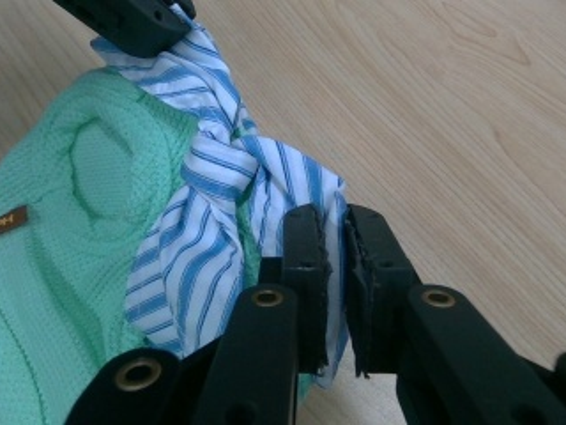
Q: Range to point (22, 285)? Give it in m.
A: Close to 0.146 m.
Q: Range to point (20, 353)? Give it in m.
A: Close to 0.137 m.
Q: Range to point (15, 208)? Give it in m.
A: Close to 0.168 m.
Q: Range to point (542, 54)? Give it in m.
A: Close to 0.201 m.
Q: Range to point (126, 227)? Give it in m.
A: Close to 0.143 m.
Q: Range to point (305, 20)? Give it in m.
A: Close to 0.215 m.
